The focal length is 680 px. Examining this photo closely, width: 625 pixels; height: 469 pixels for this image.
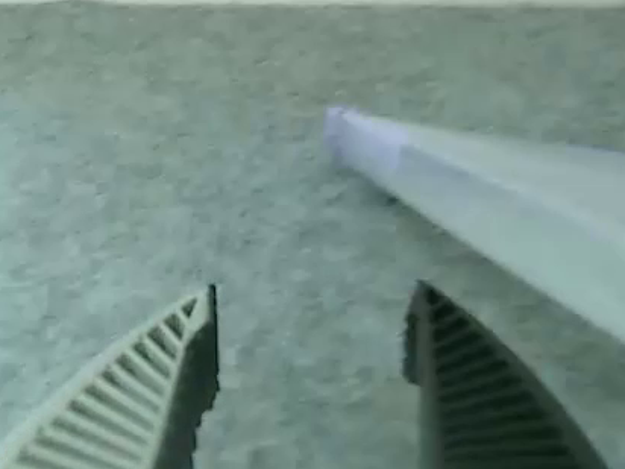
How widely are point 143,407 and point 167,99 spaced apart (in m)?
0.332

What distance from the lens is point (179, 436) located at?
0.103 m

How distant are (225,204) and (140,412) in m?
0.256

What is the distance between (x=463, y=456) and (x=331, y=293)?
223 millimetres

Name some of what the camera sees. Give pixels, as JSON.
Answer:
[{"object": "pouch", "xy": [548, 216]}]

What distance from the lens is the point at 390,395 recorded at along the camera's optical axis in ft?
0.929

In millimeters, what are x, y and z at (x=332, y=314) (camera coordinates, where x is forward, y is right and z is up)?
(307, 9, -36)

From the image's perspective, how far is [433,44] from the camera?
1.533 feet

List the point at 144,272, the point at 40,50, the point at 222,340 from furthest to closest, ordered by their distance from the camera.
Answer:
the point at 40,50 → the point at 144,272 → the point at 222,340

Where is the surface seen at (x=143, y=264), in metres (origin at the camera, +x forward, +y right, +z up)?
(0.317, -0.079, -0.014)

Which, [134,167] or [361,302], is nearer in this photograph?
[361,302]

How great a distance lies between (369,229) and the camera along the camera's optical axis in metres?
0.344

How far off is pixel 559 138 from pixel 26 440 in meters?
0.372

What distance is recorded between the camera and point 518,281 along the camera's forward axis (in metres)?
0.329

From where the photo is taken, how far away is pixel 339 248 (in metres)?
0.334

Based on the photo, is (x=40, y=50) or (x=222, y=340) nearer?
(x=222, y=340)

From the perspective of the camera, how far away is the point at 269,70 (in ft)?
1.422

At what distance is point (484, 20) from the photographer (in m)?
0.494
